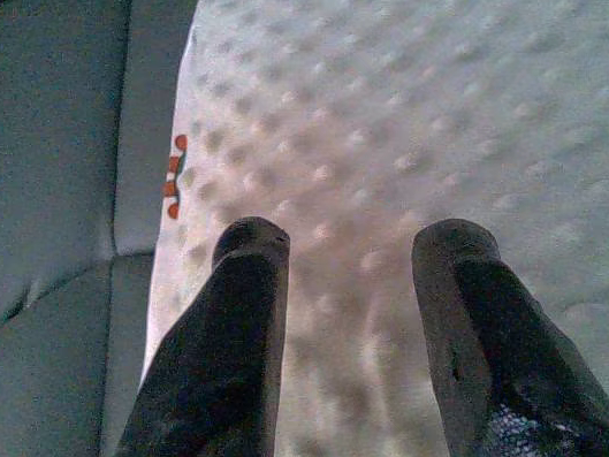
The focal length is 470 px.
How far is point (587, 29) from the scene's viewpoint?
14.1 cm

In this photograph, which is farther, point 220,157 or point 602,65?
point 220,157

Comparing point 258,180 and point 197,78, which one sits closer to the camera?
point 258,180

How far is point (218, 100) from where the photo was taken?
0.178 m

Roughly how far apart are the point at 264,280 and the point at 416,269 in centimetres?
4.2

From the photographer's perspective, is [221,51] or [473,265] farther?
[221,51]

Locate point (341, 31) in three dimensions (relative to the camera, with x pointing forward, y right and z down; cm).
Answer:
(17.0, 1.4, -7.3)

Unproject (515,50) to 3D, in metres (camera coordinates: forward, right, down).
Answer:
(0.146, 0.068, -0.058)

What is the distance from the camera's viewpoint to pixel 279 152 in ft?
0.513

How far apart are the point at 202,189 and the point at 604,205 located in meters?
0.125

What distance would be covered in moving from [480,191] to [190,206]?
0.097 metres

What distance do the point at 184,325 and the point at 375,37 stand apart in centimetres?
13.6

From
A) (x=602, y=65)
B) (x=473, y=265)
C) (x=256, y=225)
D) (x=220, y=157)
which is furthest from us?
(x=220, y=157)

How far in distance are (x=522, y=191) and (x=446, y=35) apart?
0.067 metres

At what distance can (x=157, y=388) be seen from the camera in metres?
0.061

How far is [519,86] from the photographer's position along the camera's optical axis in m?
0.139

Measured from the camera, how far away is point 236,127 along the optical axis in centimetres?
16.6

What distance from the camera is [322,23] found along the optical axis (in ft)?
0.576

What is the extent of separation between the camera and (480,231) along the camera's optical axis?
9.7cm

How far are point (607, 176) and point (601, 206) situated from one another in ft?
0.033

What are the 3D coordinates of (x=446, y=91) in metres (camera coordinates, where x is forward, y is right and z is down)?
(0.146, 0.045, -0.044)

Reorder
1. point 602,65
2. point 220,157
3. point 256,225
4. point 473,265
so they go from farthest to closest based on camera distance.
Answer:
1. point 220,157
2. point 602,65
3. point 256,225
4. point 473,265

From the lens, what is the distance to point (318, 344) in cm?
11.4
